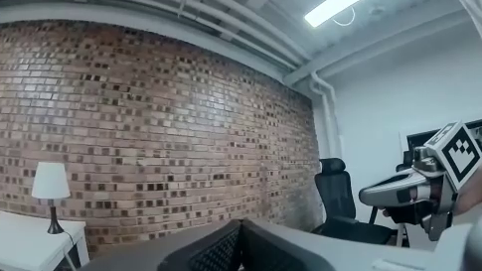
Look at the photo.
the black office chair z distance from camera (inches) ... 53.9
